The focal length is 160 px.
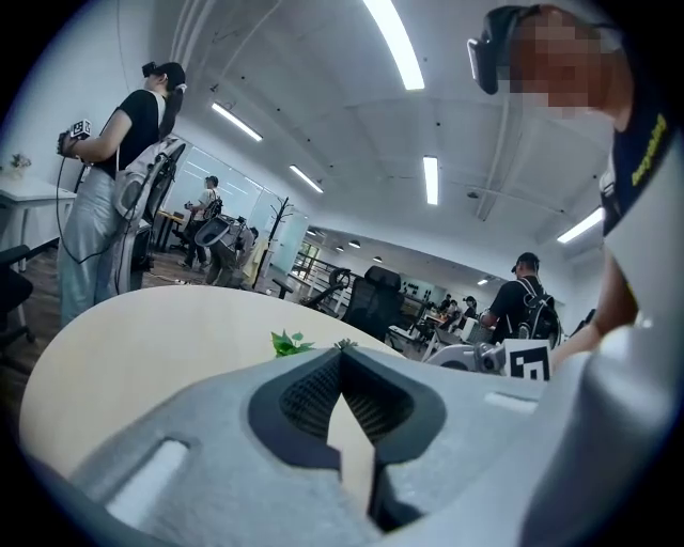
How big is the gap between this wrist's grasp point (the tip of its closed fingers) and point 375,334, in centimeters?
144.3

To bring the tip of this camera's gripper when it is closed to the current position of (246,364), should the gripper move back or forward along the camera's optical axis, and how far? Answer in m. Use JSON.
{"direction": "forward", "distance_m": 0.173}

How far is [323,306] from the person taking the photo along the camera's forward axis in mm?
3220

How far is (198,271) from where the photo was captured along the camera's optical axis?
241.0 cm

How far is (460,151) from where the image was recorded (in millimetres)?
2038

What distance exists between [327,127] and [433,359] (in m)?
4.12

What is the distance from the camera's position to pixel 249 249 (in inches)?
86.20

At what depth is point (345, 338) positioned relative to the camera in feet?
2.14

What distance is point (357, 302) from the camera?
148.7cm

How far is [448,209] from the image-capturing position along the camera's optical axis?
3.60 meters

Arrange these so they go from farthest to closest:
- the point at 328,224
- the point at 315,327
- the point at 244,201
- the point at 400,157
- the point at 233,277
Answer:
1. the point at 328,224
2. the point at 244,201
3. the point at 400,157
4. the point at 233,277
5. the point at 315,327

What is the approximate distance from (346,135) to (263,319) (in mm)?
3871

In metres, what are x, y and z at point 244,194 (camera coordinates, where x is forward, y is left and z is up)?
(3.747, 2.591, 1.975)

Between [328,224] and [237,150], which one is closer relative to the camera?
[237,150]

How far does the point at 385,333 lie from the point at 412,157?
11.057 feet

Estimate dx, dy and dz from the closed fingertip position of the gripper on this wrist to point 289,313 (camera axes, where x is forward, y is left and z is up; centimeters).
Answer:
(55.7, 23.2, -14.3)

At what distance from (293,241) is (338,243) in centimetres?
155.9

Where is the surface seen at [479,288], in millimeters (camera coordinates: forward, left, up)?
(3879, -4065, -608)

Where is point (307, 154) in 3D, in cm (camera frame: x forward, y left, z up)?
(369.9, 88.3, 301.0)

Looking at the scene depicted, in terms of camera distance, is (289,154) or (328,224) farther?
(328,224)

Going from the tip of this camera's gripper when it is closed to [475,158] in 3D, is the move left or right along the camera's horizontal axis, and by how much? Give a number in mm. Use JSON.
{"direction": "right", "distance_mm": 2312}

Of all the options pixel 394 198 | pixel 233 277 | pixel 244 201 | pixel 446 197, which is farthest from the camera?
pixel 394 198

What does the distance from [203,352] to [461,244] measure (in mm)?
4527

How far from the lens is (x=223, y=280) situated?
2184 millimetres

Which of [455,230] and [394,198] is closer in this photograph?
[455,230]

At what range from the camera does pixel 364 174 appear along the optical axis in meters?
4.06

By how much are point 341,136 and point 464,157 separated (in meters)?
2.51
